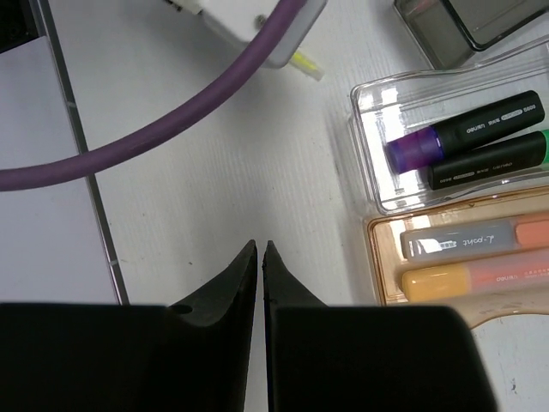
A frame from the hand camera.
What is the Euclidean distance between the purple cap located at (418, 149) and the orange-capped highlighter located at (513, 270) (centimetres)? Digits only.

11

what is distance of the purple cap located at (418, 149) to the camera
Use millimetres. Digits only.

240

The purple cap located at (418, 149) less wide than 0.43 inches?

no

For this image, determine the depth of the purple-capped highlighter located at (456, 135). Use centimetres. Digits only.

23

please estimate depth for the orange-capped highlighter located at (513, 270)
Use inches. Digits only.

9

